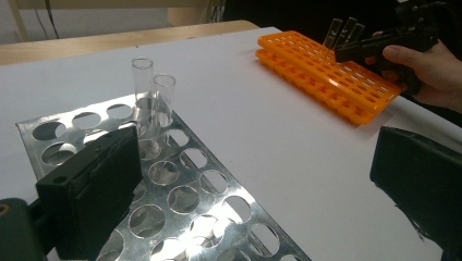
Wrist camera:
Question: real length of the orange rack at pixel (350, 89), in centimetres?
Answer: Around 23.8 centimetres long.

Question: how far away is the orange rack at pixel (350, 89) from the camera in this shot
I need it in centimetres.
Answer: It's about 35.8 centimetres away.

